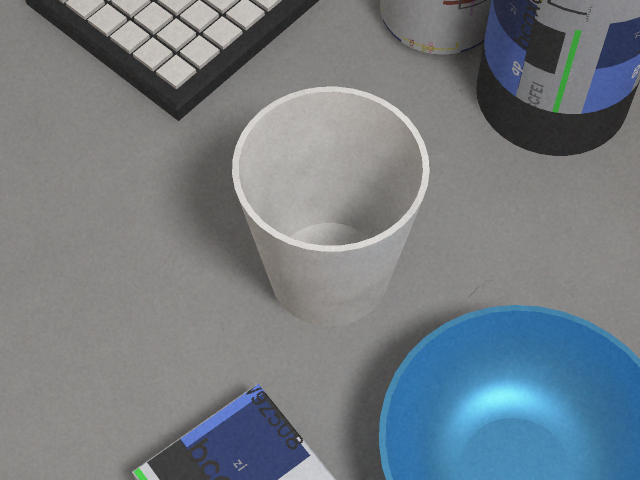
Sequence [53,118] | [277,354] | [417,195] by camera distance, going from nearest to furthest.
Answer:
[417,195]
[277,354]
[53,118]

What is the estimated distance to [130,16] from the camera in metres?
0.696

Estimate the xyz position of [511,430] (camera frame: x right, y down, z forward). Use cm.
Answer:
(9.3, 9.3, 58.1)

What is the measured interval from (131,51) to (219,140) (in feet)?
0.245

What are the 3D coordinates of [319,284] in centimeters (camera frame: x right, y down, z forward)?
(0.0, 2.1, 55.7)

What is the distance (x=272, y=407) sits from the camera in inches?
22.23

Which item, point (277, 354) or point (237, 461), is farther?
point (277, 354)

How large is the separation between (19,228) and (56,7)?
144 millimetres

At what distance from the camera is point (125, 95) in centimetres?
68.7

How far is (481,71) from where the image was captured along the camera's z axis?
667 mm

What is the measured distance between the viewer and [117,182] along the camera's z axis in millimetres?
657

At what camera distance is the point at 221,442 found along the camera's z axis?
1.824ft

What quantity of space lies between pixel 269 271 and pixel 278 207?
0.138 ft

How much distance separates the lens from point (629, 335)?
2.003ft

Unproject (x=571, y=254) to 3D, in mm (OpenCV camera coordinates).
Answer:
(134, 8, 634)

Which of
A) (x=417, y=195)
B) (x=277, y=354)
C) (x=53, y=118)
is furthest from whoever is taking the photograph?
(x=53, y=118)

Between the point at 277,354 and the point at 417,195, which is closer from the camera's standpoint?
the point at 417,195

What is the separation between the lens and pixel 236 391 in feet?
1.953

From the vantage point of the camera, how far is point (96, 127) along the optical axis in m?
0.676

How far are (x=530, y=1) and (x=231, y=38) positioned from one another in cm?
18.9

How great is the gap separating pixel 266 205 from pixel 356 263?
3.10 inches

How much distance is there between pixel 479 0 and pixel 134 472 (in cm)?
31.6
